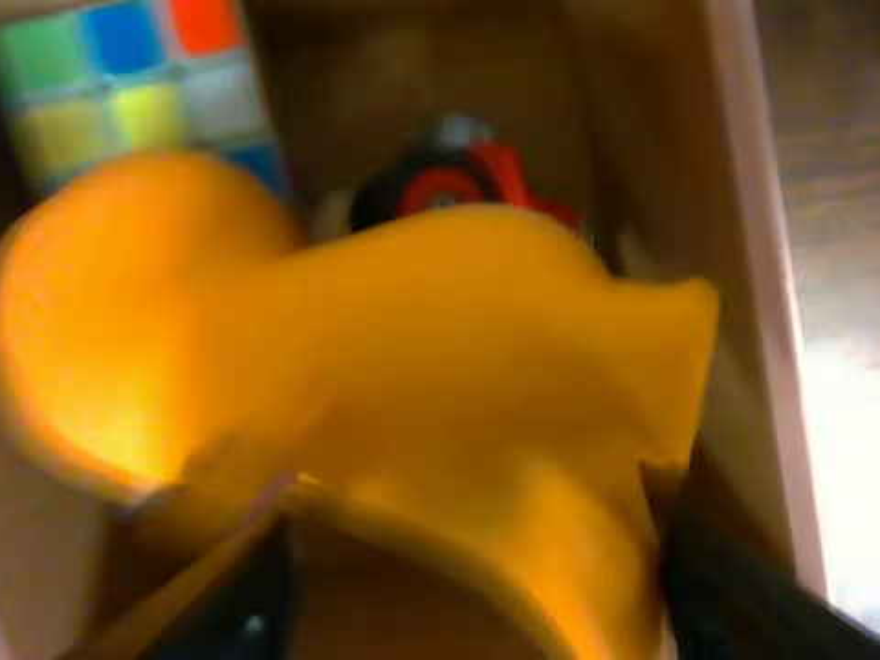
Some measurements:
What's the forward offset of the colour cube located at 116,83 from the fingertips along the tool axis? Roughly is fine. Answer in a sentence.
It's 3 inches.
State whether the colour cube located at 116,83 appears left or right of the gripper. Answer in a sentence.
For the colour cube located at 116,83, it's left.
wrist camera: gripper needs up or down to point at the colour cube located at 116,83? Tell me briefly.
In the picture, up.
